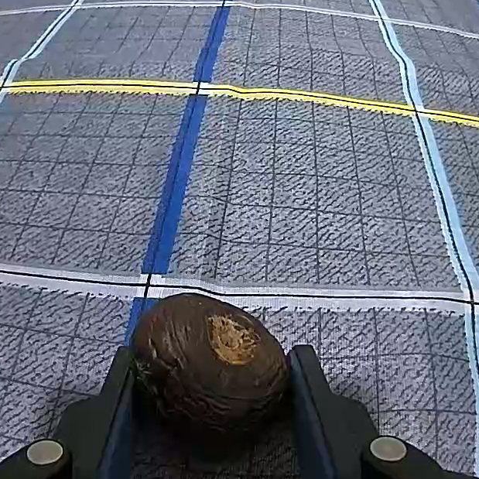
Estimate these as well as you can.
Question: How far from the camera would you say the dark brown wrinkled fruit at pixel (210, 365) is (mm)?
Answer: 100 mm

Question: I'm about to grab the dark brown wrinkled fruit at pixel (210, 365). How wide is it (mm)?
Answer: 38 mm

